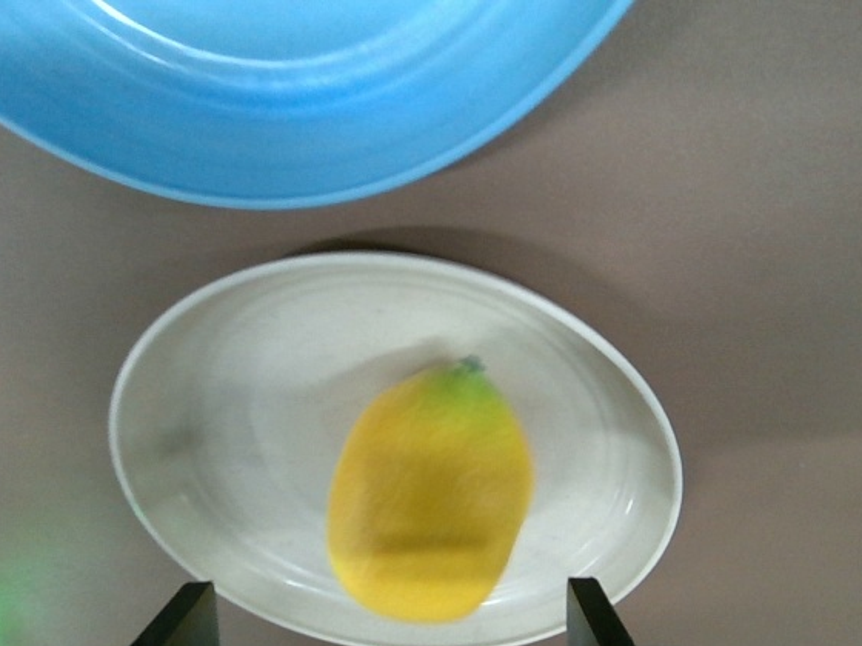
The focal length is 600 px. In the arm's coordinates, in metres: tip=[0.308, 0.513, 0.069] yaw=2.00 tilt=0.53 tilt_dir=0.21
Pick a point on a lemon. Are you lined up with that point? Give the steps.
Lemon: pixel (430, 499)
Spot straight below the gripper: (400, 553)
Gap right in the image ≈ 0.008 m
Gap up in the image ≈ 0.014 m
Image right, in the arm's axes = (cos(yaw), sin(yaw)) = (cos(2.00), sin(2.00)) = (-0.416, 0.909)
Image up, in the arm's axes = (-sin(yaw), cos(yaw)) = (-0.909, -0.416)
Move = gap right × image right + gap up × image up = 0.008 × (-0.416, 0.909) + 0.014 × (-0.909, -0.416) = (-0.016, 0.001) m
Goal = tip + move = (0.308, 0.513) + (-0.016, 0.001) = (0.292, 0.514) m
Length of the move = √((-0.016)² + 0.001²) = 0.016 m
Lined up (within 0.02 m)? 0.016 < 0.02, so yes
